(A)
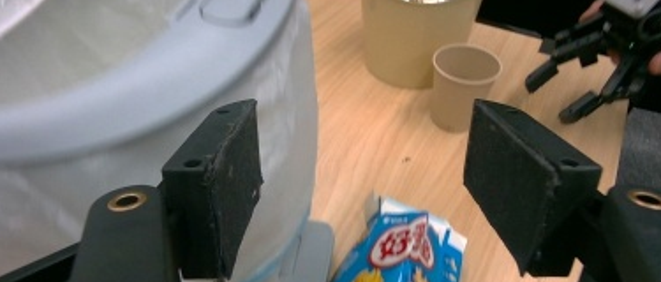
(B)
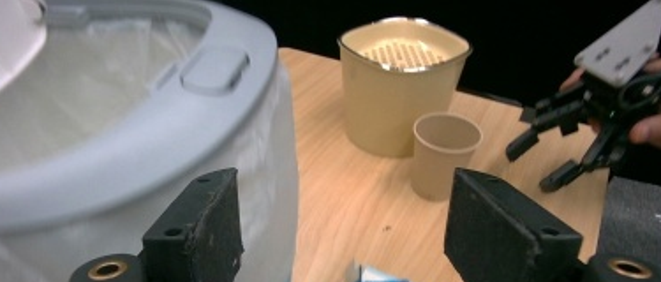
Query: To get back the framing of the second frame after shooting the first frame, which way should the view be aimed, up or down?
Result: Up.
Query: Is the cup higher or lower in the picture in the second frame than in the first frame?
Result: Lower.
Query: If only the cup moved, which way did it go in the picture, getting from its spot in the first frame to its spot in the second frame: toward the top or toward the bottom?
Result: Toward the bottom.
